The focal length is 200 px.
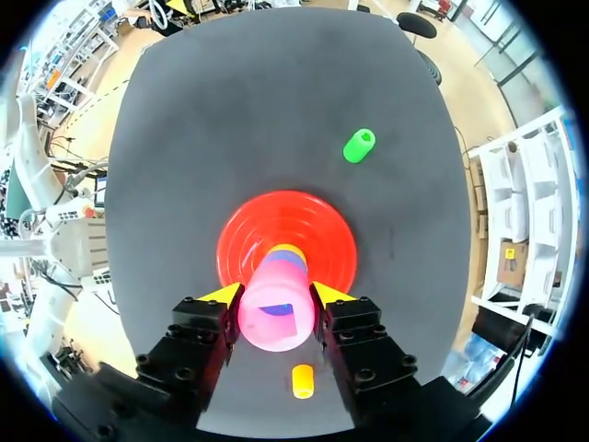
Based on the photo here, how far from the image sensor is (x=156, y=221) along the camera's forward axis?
0.837 feet

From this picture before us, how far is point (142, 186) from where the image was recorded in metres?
0.26

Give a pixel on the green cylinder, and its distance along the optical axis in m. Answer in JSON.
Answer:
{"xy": [358, 145], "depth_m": 0.195}

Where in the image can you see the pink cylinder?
[274,318]

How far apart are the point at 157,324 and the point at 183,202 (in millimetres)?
226

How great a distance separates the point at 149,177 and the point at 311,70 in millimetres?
313

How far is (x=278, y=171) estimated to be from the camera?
243 mm

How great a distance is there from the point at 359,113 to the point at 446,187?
0.584 feet

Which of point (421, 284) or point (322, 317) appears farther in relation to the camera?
point (421, 284)

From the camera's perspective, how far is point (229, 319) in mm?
78

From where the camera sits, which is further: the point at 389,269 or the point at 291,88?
the point at 291,88

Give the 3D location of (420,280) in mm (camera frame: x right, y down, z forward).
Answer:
(199, 95, 221)

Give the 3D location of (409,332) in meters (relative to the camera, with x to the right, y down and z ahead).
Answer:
(0.200, 0.187, 0.217)

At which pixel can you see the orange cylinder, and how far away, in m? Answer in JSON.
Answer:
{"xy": [302, 380], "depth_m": 0.196}

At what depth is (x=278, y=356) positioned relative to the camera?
23.2 cm

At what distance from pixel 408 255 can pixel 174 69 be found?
0.53 meters

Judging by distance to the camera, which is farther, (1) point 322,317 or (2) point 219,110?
(2) point 219,110

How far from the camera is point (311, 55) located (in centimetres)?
24.6

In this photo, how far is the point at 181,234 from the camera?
25.0cm

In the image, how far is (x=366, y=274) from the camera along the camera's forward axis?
0.751 ft
